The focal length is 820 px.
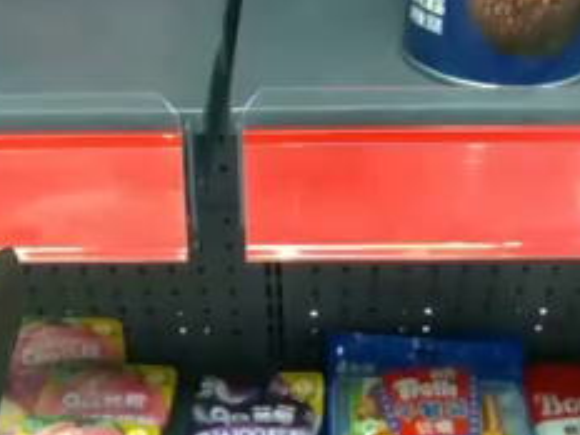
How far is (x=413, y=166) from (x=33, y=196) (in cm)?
11.4

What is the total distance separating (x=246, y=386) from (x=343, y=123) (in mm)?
459

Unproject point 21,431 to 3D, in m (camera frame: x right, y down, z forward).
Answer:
(-0.212, 0.169, 0.626)

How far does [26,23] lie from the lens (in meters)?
0.31

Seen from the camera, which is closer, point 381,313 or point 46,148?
point 46,148

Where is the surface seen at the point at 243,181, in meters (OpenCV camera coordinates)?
(-0.014, -0.010, 0.246)

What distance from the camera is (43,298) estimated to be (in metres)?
0.68

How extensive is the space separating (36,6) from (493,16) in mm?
177

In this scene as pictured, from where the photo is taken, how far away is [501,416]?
620 mm

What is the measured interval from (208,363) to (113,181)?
1.613ft

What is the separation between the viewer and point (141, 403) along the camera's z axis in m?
0.66

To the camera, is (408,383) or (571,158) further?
(408,383)

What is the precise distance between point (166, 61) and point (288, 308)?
419mm

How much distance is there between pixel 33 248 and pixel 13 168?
25 mm

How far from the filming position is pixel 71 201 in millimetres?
249

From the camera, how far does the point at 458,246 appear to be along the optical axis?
24.2 cm

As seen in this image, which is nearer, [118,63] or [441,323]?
[118,63]

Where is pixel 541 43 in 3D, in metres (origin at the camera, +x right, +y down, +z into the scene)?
(0.073, -0.050, 0.246)

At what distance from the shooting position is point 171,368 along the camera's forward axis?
2.244 ft

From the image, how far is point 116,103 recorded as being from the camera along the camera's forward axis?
250mm

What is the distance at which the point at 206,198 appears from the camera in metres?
0.26
